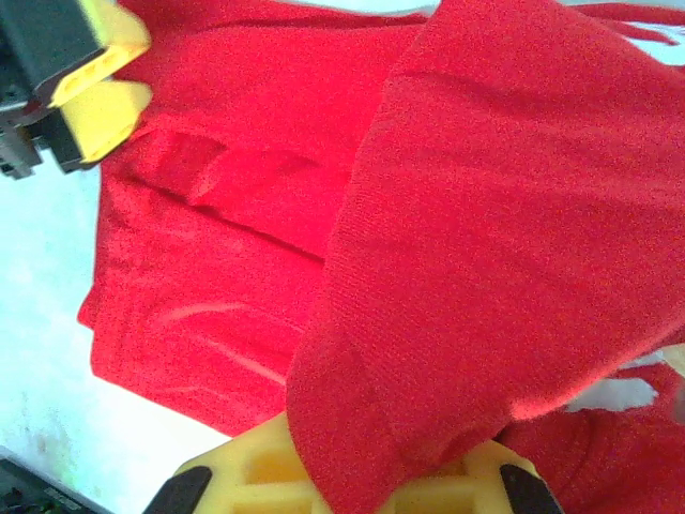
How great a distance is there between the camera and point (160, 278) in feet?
0.970

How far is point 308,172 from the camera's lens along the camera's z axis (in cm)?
24.3

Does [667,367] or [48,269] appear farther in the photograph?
[48,269]

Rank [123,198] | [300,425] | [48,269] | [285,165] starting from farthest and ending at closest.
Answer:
[48,269] > [123,198] > [285,165] > [300,425]

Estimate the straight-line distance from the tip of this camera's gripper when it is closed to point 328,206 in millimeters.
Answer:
159

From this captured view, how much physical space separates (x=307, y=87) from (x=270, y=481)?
0.214m

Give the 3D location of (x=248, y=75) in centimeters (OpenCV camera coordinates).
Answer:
(-5.7, -11.3, 25.4)

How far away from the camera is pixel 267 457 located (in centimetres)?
7.0

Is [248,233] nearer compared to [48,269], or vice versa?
[248,233]

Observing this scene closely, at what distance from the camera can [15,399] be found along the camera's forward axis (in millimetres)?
388

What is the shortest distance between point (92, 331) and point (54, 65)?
215 millimetres

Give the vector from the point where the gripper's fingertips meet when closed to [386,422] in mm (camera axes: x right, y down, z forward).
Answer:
(6, -11, -30)

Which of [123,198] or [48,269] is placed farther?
[48,269]

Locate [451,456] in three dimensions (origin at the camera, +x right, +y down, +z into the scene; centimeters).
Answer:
(1.7, 3.1, 6.6)

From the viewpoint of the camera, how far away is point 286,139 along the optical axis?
24.6 centimetres

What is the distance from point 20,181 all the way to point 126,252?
149 mm

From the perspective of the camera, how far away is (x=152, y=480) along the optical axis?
316mm

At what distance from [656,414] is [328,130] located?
20.7 cm

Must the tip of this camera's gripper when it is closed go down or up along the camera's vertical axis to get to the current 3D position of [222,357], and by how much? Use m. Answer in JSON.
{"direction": "down", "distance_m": 0.028}

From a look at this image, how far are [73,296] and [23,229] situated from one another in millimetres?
86

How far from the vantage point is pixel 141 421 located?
31.7 cm

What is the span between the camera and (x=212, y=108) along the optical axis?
26.4 cm

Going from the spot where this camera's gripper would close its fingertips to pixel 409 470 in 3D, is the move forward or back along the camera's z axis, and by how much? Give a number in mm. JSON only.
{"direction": "back", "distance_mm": 30}

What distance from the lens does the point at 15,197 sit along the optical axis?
36.9 centimetres

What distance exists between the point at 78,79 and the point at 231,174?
0.091 meters

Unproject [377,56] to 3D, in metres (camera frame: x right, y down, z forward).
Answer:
(0.018, -0.107, 0.218)

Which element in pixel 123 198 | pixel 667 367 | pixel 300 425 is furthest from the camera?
pixel 123 198
